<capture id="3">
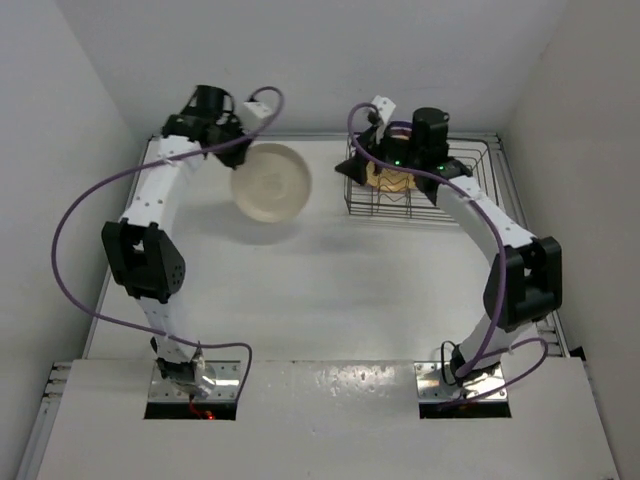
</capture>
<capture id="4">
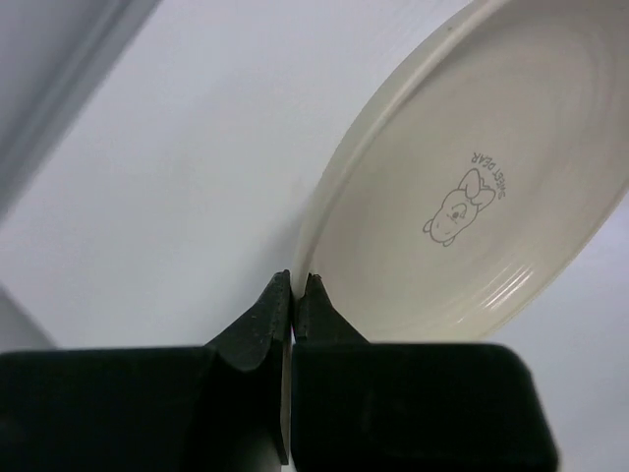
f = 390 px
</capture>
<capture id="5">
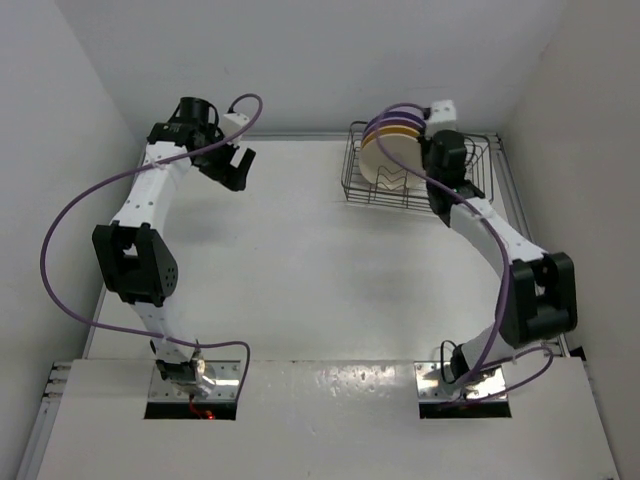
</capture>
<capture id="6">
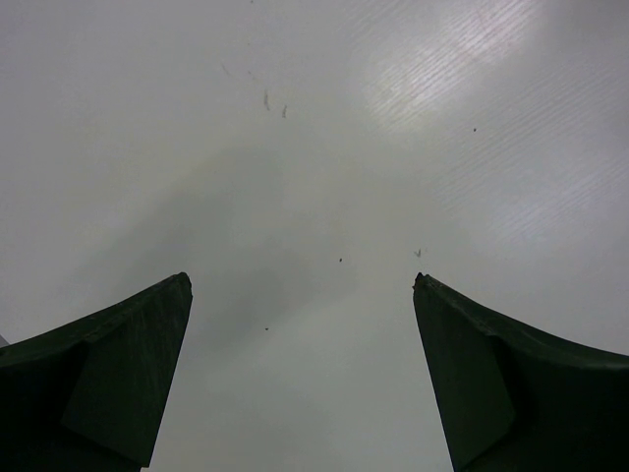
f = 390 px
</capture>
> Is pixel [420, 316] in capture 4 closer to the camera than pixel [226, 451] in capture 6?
yes
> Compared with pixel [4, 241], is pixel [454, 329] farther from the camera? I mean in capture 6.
no
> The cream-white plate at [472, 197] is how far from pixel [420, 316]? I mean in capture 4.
0.071 metres
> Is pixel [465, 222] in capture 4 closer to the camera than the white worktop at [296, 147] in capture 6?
yes
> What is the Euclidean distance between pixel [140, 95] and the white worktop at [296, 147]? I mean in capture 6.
0.135 metres
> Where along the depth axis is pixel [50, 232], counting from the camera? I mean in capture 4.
0.429 metres
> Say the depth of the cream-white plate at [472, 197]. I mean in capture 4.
0.171 metres
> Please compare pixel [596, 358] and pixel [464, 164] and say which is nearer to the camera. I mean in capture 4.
pixel [464, 164]
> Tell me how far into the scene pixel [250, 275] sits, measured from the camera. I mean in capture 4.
0.390 metres
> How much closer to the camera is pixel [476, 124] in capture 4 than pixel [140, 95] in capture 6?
0.170 metres
